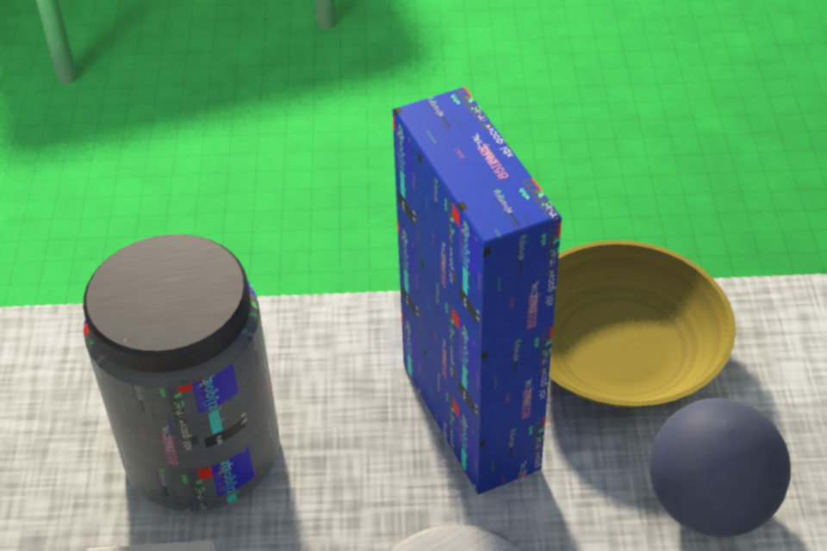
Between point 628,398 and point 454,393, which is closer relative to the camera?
point 454,393

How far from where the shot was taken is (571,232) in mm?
1726

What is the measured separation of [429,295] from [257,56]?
1.373m

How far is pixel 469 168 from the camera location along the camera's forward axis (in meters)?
0.591

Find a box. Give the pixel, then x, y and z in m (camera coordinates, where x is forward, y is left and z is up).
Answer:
(475, 285), at (0.590, -0.026, -0.004)

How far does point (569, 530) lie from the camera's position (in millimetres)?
683

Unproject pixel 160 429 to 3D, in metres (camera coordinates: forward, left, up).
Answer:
(0.638, 0.117, -0.071)

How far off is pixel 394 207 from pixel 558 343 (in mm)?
1019

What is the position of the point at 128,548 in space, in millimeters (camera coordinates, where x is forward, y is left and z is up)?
(639, 132, -127)

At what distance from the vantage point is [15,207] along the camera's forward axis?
177.9 cm

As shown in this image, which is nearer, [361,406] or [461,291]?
[461,291]

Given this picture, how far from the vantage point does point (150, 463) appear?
663 millimetres

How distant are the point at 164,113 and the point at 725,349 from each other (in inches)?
51.41

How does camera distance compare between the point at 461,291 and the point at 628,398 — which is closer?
the point at 461,291

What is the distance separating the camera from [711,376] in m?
0.710

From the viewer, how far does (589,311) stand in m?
0.774

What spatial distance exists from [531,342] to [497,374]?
0.022 metres

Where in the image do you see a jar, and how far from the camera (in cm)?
[183, 370], 61.5 cm

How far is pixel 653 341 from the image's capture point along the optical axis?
758 millimetres
